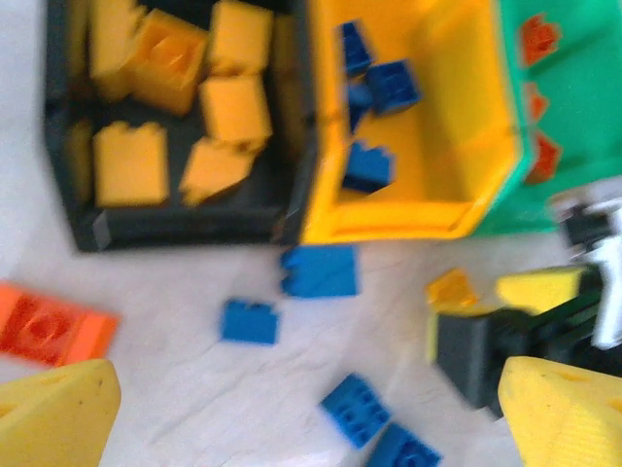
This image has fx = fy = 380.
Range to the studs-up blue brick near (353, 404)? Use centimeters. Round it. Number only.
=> 23
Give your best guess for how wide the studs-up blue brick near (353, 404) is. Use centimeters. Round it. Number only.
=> 4
